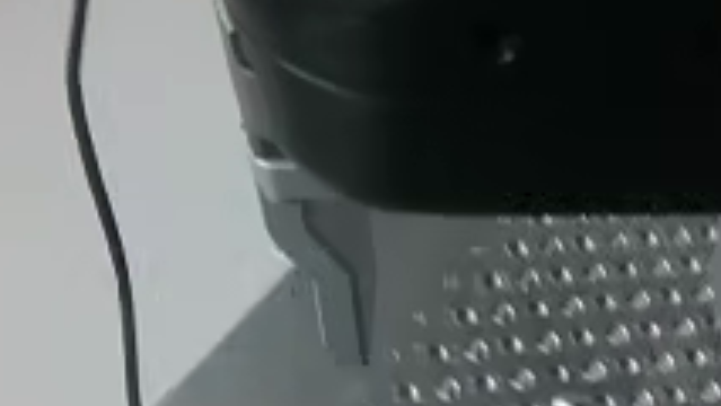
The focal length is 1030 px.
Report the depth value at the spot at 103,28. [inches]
About 17.2 in from the camera.
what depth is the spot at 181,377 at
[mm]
Close to 344 mm.
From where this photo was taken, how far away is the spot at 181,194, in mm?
391 mm or so.
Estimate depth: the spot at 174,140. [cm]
It's about 40.6 cm away.
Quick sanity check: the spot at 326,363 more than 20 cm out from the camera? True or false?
true
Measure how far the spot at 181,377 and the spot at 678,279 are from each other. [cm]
Estimated: 19.4 cm.
